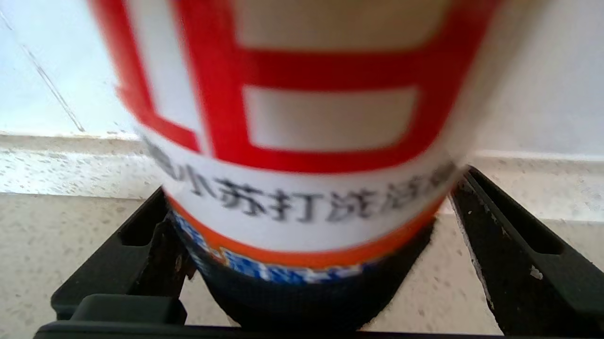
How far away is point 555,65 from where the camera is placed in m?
0.146

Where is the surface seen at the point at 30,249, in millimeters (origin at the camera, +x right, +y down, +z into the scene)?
(-157, 44, 173)

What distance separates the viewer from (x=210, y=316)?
0.502ft

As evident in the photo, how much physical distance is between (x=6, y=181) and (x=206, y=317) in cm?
16.7

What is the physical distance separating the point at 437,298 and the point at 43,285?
0.208m

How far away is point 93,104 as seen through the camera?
0.554 ft

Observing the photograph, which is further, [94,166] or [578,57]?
[94,166]

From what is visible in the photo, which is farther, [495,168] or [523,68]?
[495,168]

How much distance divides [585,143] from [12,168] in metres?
0.352

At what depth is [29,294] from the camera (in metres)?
0.156

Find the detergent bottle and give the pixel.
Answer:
[302,141]

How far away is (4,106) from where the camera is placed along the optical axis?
0.170 meters

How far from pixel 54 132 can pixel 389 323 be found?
0.724 feet

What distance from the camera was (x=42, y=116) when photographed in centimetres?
17.5

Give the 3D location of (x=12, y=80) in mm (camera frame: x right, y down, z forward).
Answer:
(-152, -49, 158)

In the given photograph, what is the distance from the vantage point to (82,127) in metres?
0.180

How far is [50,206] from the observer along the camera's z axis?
7.61 inches
